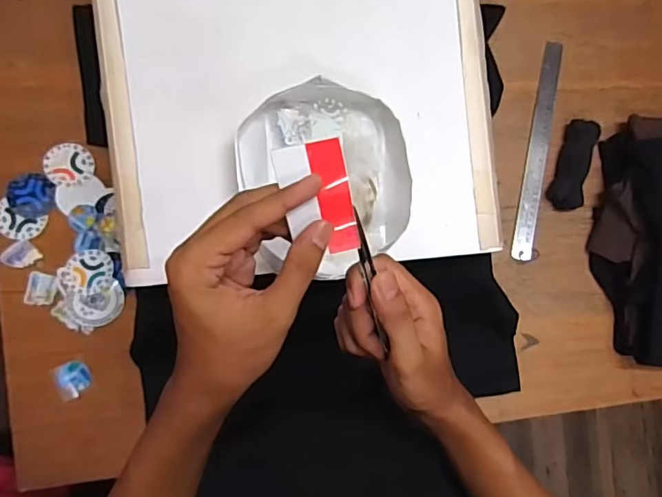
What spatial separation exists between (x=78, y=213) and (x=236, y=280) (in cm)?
46.0

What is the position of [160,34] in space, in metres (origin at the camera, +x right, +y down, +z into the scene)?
(-0.168, -0.213, 0.588)

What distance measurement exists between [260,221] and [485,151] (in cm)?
35.7

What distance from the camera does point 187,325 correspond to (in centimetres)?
31.4

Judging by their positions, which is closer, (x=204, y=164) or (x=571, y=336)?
(x=204, y=164)

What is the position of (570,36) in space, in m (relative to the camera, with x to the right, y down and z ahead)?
(0.361, -0.313, 0.779)

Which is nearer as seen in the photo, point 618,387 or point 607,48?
point 618,387

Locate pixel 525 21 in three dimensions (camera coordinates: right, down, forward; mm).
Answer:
(291, -330, 779)

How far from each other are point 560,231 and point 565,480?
1.089 meters

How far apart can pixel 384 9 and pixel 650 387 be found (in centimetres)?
63.6

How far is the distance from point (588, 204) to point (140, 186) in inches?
23.69

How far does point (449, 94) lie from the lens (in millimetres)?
583

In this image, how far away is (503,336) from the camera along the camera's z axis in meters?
0.690

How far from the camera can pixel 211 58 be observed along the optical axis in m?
0.593

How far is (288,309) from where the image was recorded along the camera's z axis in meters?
0.322

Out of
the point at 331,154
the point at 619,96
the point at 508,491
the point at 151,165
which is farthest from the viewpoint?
the point at 619,96

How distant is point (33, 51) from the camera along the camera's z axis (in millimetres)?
758

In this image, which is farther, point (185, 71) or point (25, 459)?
point (25, 459)

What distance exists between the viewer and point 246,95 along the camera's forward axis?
589mm

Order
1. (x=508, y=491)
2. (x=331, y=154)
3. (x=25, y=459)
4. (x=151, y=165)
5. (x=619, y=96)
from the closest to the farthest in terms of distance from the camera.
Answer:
(x=331, y=154), (x=508, y=491), (x=151, y=165), (x=25, y=459), (x=619, y=96)

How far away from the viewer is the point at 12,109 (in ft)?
2.449

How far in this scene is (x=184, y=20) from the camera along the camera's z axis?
594mm

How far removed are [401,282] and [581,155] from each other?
50.1cm
